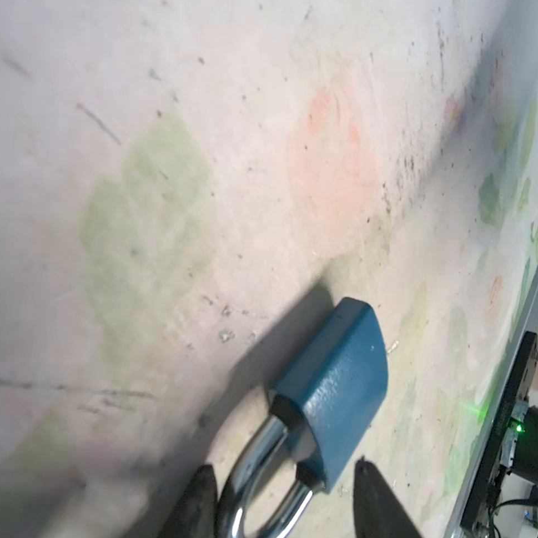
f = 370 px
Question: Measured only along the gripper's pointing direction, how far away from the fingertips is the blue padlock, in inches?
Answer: Roughly 0.5 inches.

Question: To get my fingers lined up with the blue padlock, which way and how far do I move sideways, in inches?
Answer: Right by 0.5 inches.

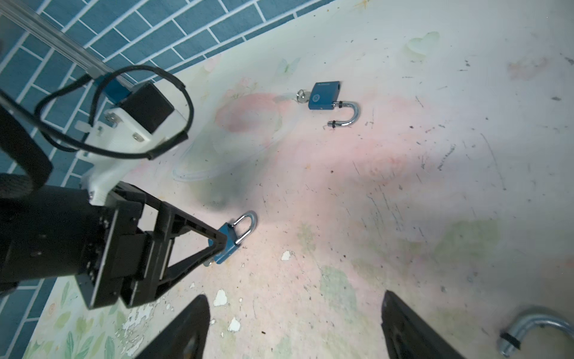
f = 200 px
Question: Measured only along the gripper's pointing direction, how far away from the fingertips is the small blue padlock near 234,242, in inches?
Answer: Roughly 5.7 inches.

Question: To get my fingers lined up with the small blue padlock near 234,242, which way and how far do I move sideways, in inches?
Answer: Left by 2.9 inches.

